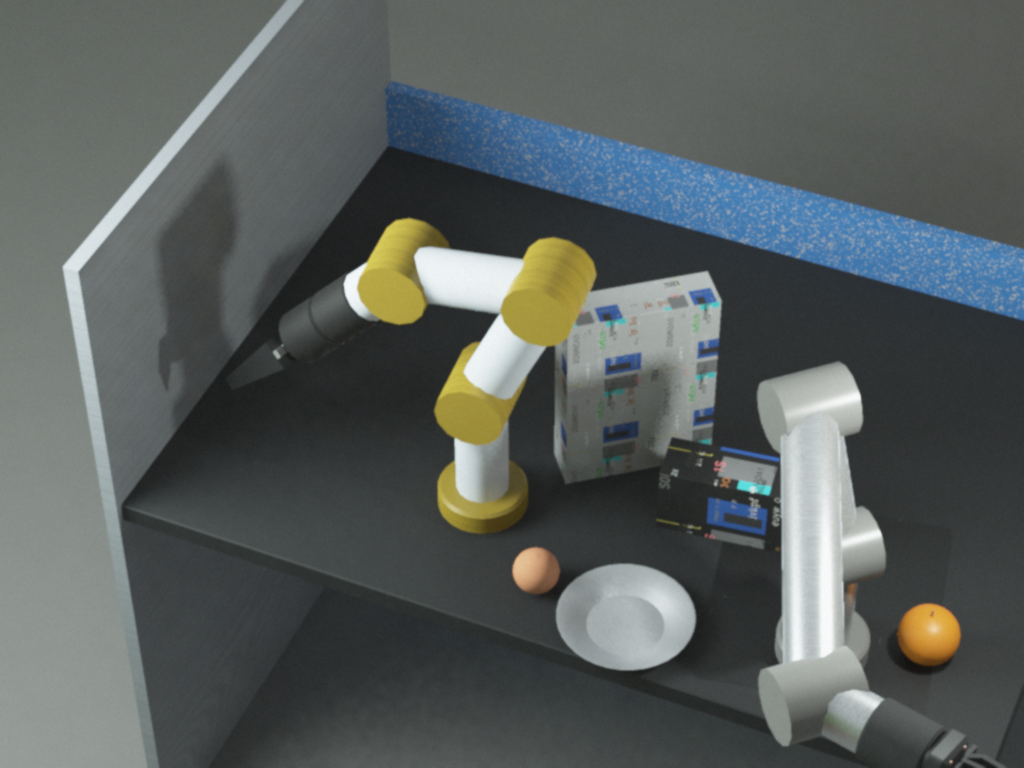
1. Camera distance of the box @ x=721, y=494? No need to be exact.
10 feet
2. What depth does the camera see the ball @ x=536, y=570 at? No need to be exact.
10 feet
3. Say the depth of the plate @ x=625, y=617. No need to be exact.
10 feet
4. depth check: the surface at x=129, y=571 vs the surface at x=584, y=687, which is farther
The surface at x=584, y=687
